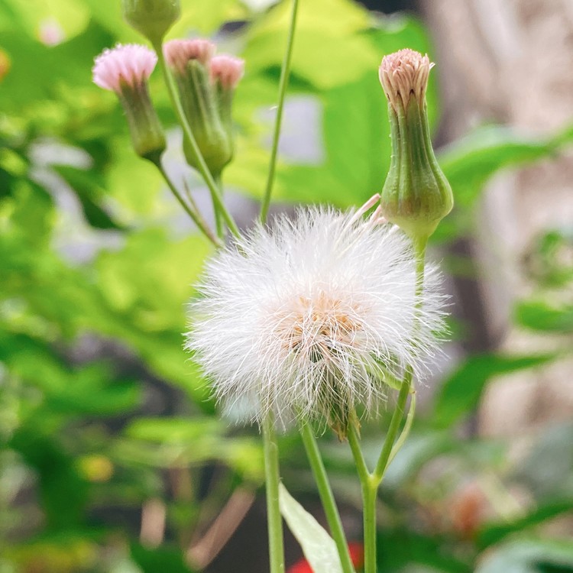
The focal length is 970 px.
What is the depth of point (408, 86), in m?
0.064
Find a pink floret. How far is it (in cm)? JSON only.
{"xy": [124, 66], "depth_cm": 7.6}
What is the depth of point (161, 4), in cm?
7.4
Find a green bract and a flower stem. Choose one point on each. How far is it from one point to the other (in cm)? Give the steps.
Green bract: pixel (412, 149), depth: about 6.7 cm
Flower stem: pixel (193, 144), depth: about 7.3 cm
Gap in the image plane: about 1.6 cm
Depth gap = 7.3 - 6.7 = 0.6 cm
Total distance = sqrt(gap in the image plane^2 + depth gap^2) = sqrt(1.6^2 + 0.6^2) = 1.7 cm
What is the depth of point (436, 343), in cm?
7.0
